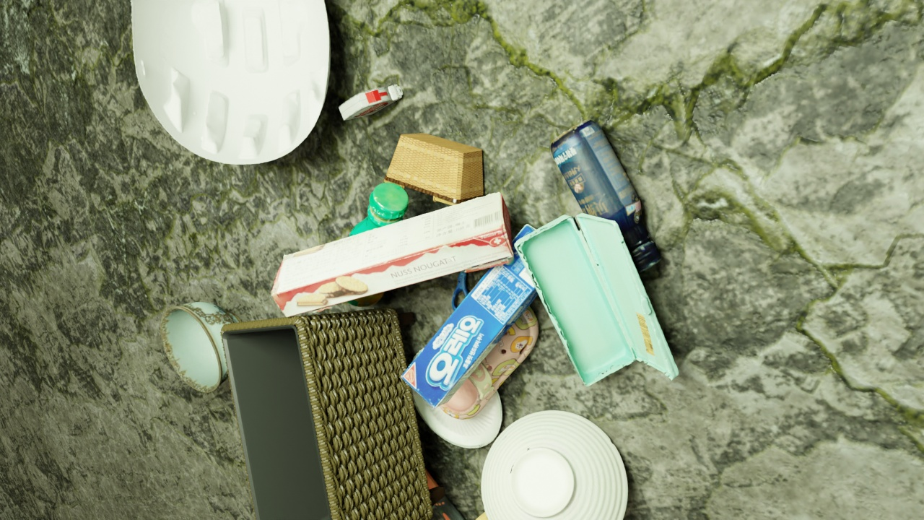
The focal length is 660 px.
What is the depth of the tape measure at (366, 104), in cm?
80.7
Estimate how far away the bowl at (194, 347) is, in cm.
115.7
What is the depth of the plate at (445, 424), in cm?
91.4
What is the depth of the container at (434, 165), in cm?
78.1
